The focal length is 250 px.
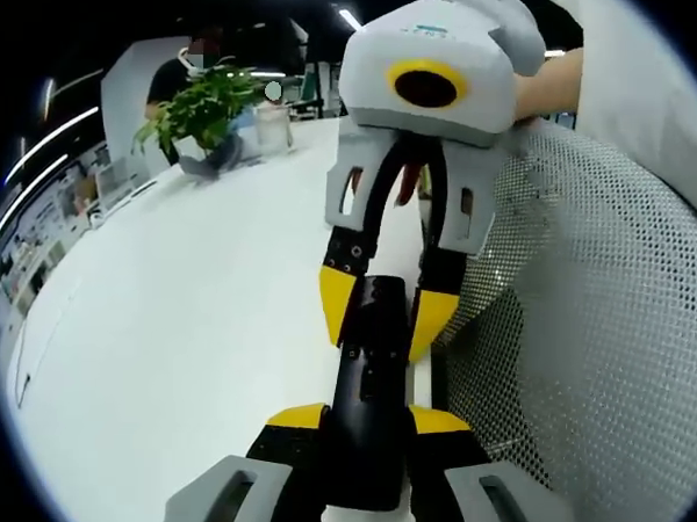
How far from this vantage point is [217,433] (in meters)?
0.108

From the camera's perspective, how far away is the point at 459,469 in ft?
0.150

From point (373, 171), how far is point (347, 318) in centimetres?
8.5

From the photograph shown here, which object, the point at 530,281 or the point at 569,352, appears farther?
the point at 530,281

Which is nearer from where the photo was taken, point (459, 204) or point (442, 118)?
point (442, 118)

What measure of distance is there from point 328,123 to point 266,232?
3.446 ft

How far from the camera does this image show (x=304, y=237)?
0.857ft

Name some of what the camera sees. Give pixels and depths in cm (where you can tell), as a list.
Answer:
- white worktop [160, 321]
- black remote control [368, 385]: 11.0 cm
- potted plant [198, 110]: 44.0 cm

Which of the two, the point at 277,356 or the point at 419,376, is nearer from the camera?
the point at 419,376

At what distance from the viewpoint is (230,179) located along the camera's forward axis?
0.483 meters

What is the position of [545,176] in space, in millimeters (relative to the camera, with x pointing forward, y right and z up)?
(135, 147, 70)

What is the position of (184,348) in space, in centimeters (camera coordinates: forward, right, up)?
(15.7, -13.6, -6.6)

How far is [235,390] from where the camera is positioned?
13.2cm

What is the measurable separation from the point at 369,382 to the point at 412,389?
0.105 feet

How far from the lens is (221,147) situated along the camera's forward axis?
53.1 cm

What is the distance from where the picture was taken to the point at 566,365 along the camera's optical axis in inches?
3.56

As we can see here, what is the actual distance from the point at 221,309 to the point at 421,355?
0.538ft

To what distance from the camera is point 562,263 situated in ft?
0.370
